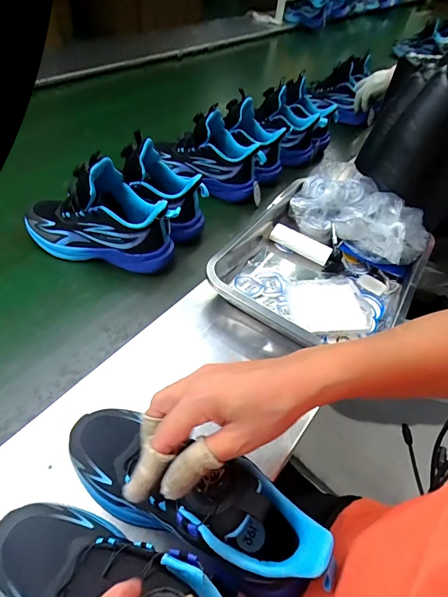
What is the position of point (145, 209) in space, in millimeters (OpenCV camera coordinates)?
(-122, -138, 557)

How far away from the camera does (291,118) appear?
0.881 metres

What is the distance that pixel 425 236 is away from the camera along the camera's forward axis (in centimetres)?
59.7

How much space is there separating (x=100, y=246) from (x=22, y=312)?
0.143 metres

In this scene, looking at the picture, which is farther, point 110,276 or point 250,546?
point 110,276

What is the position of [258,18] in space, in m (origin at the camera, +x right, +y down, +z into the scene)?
(0.224, -1.822, 2.342)

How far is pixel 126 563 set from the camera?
24.9 cm

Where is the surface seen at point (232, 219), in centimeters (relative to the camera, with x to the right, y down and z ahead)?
(1.6, -15.6, 70.8)

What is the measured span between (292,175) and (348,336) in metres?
0.523

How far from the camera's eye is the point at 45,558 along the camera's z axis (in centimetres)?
26.3

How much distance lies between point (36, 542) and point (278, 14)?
2.891 metres

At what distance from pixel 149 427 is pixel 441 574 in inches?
7.59

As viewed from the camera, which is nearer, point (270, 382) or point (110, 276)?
point (270, 382)

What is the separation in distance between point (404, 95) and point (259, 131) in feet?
0.972

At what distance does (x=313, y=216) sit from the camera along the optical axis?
64.2 cm

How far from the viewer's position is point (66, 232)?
1.805 feet

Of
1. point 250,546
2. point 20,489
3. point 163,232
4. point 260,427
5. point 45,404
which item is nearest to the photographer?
point 260,427

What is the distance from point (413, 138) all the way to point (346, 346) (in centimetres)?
47.2

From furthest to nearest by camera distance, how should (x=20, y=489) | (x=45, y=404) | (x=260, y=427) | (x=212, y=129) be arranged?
1. (x=212, y=129)
2. (x=45, y=404)
3. (x=20, y=489)
4. (x=260, y=427)

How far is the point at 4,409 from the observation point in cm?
41.4

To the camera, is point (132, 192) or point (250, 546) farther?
point (132, 192)

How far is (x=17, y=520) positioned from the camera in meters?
0.281

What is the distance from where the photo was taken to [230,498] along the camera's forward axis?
0.256 metres
